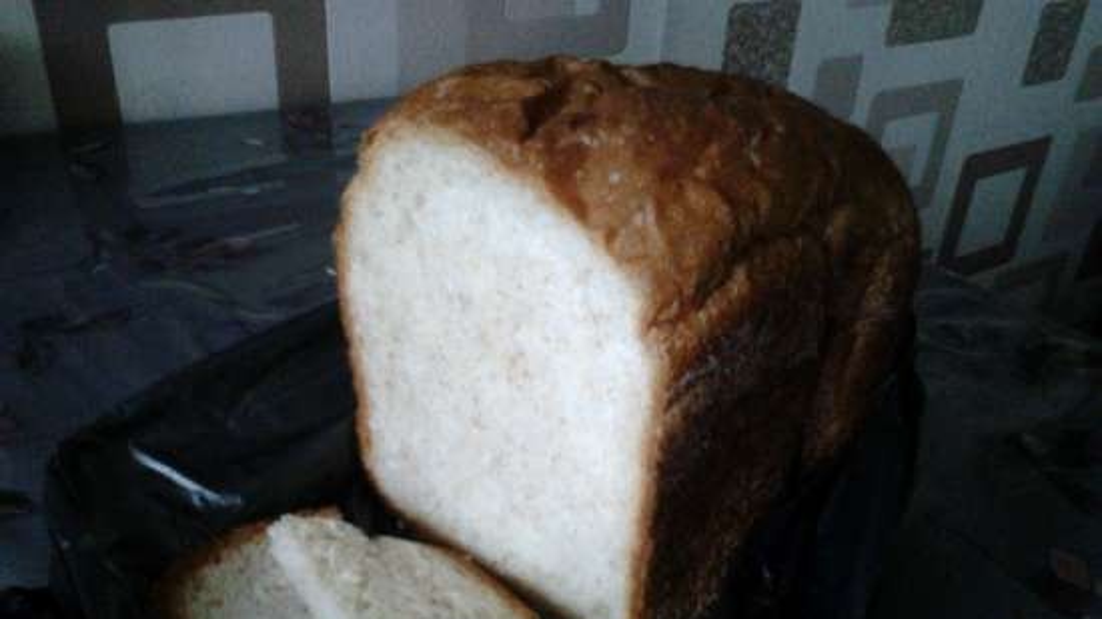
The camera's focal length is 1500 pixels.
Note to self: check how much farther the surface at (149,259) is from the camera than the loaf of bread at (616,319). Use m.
That's about 0.154 meters.
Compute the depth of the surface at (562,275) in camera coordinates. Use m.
Estimated at 0.400 meters.
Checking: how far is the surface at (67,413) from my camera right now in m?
The surface at (67,413) sits about 0.473 meters away.
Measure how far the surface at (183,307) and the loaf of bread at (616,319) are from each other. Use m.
About 0.200 meters, straight-line.
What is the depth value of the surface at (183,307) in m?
Maybe 0.529 meters.
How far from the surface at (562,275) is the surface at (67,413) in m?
Roughly 0.177 meters in a straight line.
